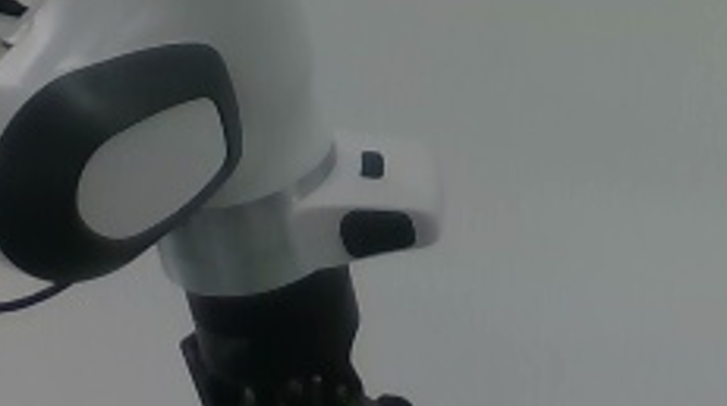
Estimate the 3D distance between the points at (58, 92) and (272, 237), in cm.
13.7
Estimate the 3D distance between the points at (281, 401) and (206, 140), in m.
0.183
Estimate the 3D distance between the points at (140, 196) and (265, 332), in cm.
13.5
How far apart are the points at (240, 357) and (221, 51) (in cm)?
15.9
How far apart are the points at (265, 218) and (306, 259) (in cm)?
2.9
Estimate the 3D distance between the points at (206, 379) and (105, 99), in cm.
26.1
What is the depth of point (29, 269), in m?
0.726
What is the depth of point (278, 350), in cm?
85.1
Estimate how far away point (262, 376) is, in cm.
85.7
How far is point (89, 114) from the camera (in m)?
0.715
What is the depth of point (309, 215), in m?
0.819
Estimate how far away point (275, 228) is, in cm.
81.7
